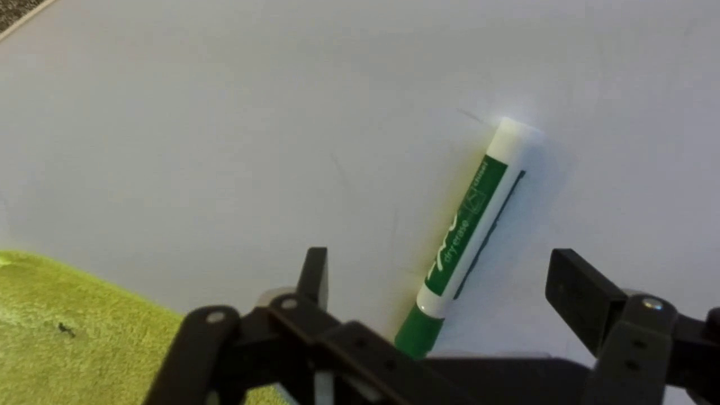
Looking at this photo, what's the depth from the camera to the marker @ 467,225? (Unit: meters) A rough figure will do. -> 0.18 meters.
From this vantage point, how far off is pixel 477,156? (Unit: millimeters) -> 181 millimeters or so.
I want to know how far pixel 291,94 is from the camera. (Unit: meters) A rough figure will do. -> About 0.17 meters.
